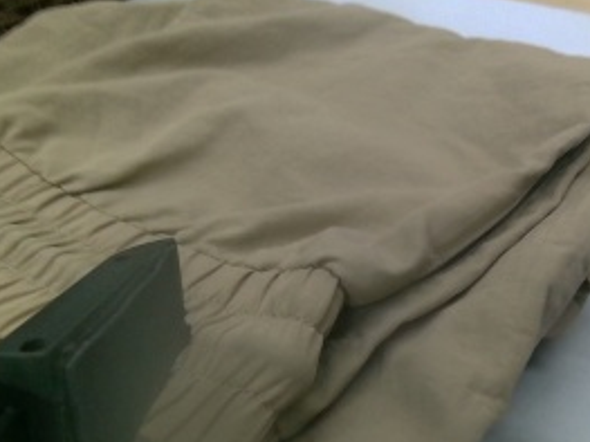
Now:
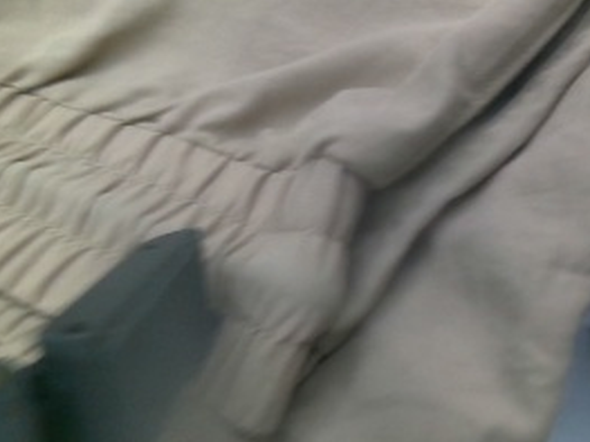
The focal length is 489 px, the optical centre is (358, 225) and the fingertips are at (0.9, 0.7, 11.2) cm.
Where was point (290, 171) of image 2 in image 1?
[273, 274]
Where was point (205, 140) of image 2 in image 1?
[208, 250]
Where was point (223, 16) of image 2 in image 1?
[242, 162]
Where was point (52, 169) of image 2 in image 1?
[78, 256]
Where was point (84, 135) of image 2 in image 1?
[111, 236]
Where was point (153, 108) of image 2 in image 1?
[173, 225]
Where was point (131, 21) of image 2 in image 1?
[169, 154]
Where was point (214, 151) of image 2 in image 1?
[213, 257]
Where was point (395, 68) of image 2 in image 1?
[373, 219]
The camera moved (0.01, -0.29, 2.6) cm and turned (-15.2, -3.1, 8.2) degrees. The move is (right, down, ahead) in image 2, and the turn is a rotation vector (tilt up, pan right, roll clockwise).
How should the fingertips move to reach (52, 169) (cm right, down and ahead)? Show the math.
Same point in image 1: (78, 256)
Lens distortion: small
Without the rotation = (78, 256) rotated by (15.2, 3.1, -8.2) degrees = (108, 164)
Disparity in x = 108 - 52 = 56 px
Pixels from centre = 108 - 358 = -250 px
Depth = (focal length * move right - pixels from centre * move ahead) / disparity = (489 * 0.01 - (-250) * 2.6) / 56 = (4.89 - (-650)) / 56 = 654.89 / 56 = 11.7 cm
Right of the camera = (x - centre x) * depth / focal length = (52 - 358) * 11.7 / 489 = -7.3 cm
Down from the camera = (y - centre y) * depth / focal length = (169 - 225) * 11.7 / 489 = -1.3 cm
Offset = (right, down, depth) - fingertips = (-7.3, -1.3, 11.7) - (0.9, 0.7, 11.2) = (-8.2, -2.0, 0.5) cm
Would the fingertips close on that exact spot? no
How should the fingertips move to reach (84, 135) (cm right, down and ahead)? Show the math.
Same point in image 1: (111, 236)
Lens distortion: small
Without the rotation = (111, 236) rotated by (15.2, 3.1, -8.2) degrees = (134, 139)
Disparity in x = 134 - 84 = 50 px
Pixels from centre = 134 - 358 = -224 px
Depth = (focal length * move right - pixels from centre * move ahead) / disparity = (489 * 0.01 - (-224) * 2.6) / 50 = (4.89 - (-582.4)) / 50 = 587.29 / 50 = 11.7 cm
Right of the camera = (x - centre x) * depth / focal length = (84 - 358) * 11.7 / 489 = -6.6 cm
Down from the camera = (y - centre y) * depth / focal length = (135 - 225) * 11.7 / 489 = -2.2 cm
Offset = (right, down, depth) - fingertips = (-6.6, -2.2, 11.7) - (0.9, 0.7, 11.2) = (-7.5, -2.9, 0.5) cm
Would the fingertips close on that exact spot? no
